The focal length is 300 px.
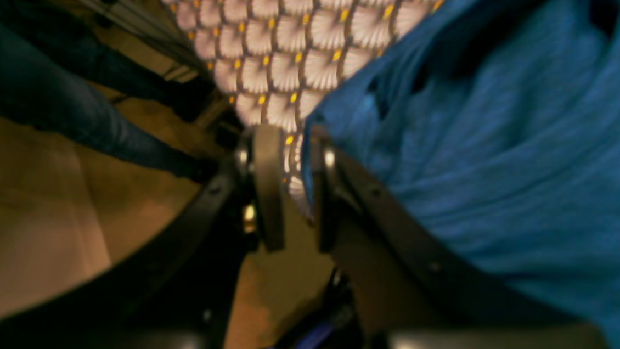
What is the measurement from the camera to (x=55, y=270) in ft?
3.600

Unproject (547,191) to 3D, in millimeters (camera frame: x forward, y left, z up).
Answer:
(139, -106, -7)

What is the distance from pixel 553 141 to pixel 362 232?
0.117m

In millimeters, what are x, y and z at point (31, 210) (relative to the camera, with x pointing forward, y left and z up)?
(1150, 1123, -145)

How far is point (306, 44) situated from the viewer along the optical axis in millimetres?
205

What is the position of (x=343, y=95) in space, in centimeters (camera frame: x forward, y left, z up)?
(17.8, -2.0, 4.7)

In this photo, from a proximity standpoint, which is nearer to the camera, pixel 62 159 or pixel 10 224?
pixel 10 224

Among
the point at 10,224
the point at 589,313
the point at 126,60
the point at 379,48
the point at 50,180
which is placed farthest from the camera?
the point at 50,180

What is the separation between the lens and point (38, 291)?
1.018m

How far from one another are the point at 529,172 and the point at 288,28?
0.561ft

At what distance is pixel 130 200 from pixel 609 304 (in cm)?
152.1

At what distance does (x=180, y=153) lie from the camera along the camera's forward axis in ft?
3.365

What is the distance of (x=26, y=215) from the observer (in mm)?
1121

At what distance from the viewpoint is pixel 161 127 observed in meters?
1.281

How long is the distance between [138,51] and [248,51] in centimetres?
147.3

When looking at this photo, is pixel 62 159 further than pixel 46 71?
Yes

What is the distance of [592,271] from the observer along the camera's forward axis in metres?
0.127

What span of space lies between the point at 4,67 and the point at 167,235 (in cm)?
77.5

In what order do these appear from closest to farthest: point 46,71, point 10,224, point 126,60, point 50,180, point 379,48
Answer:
point 379,48 < point 46,71 < point 126,60 < point 10,224 < point 50,180

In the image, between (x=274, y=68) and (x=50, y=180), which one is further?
(x=50, y=180)

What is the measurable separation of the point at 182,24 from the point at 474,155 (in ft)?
0.816

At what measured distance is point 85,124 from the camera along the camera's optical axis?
68.6cm

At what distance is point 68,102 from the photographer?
0.646 meters
